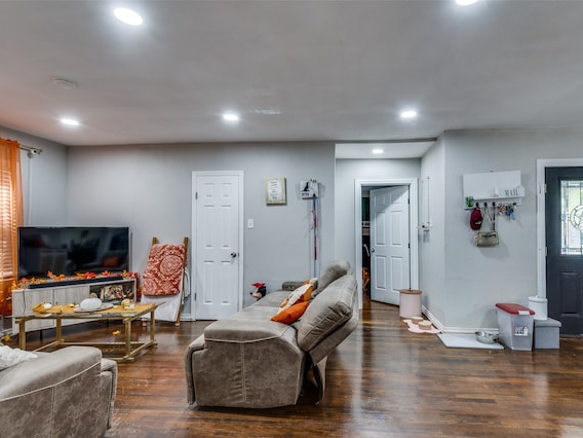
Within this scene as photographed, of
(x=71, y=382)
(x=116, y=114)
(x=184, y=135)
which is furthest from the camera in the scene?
(x=184, y=135)

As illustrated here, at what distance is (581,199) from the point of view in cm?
372

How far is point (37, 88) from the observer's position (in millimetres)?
2788

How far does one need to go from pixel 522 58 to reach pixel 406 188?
3009 mm

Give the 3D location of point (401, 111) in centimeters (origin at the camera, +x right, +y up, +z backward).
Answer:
(111, 107, -328)

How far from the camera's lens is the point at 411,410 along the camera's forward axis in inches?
86.4

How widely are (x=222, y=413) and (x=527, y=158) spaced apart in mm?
4042

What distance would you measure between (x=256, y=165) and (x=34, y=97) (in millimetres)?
2386

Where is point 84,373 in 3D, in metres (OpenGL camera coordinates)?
(-1.06, -0.79, -1.70)

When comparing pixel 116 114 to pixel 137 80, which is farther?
pixel 116 114

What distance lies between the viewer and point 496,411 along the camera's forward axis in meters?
2.18

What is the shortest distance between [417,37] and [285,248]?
293 centimetres

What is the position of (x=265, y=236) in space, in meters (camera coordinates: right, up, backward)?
(-0.35, -0.24, -4.42)

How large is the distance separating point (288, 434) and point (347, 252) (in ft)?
11.3

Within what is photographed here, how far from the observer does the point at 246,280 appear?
4.41 metres

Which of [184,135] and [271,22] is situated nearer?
[271,22]

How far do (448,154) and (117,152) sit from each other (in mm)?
4366

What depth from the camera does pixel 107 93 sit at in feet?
9.43

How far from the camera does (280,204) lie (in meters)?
4.41

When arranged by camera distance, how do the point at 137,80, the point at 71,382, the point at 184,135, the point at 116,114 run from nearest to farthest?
the point at 71,382 < the point at 137,80 < the point at 116,114 < the point at 184,135

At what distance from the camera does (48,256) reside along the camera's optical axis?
12.9 feet

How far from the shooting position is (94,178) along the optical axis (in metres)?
4.67

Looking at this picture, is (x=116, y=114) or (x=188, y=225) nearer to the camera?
(x=116, y=114)
